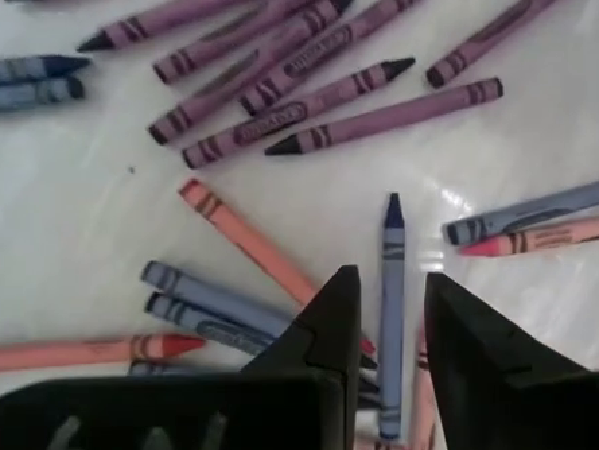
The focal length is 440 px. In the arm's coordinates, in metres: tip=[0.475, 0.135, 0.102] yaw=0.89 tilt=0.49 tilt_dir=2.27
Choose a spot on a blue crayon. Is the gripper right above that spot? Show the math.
Blue crayon: at (466, 231)
Where the gripper would land: (362, 284)
Gap right in the image ~ 0.039 m
Gap up in the image ~ 0.021 m
Image right, in the arm's axes = (cos(yaw), sin(yaw)) = (cos(0.89), sin(0.89)) = (0.629, 0.777)
Image up, in the arm's axes = (-sin(yaw), cos(yaw)) = (-0.777, 0.629)
Move = gap right * image right + gap up * image up = 0.039 * (0.629, 0.777) + 0.021 * (-0.777, 0.629) = (0.008, 0.044) m
New position = tip + move = (0.475, 0.135) + (0.008, 0.044) = (0.483, 0.179) m
Length of the move = sqrt(0.008**2 + 0.044**2) = 0.045 m
Lined up (within 0.02 m)? 0.045 >= 0.02, so no
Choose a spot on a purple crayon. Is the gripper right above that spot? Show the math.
Purple crayon: at (311, 58)
Where the gripper would land: (362, 284)
Gap right in the image ~ -0.021 m
Gap up in the image ~ 0.083 m
Image right, in the arm's axes = (cos(yaw), sin(yaw)) = (cos(0.89), sin(0.89)) = (0.629, 0.777)
Image up, in the arm's axes = (-sin(yaw), cos(yaw)) = (-0.777, 0.629)
Move = gap right * image right + gap up * image up = -0.021 * (0.629, 0.777) + 0.083 * (-0.777, 0.629) = (-0.078, 0.036) m
New position = tip + move = (0.475, 0.135) + (-0.078, 0.036) = (0.397, 0.171) m
Length of the move = sqrt((-0.078)**2 + 0.036**2) = 0.086 m
Lined up (within 0.02 m)? 0.086 >= 0.02, so no
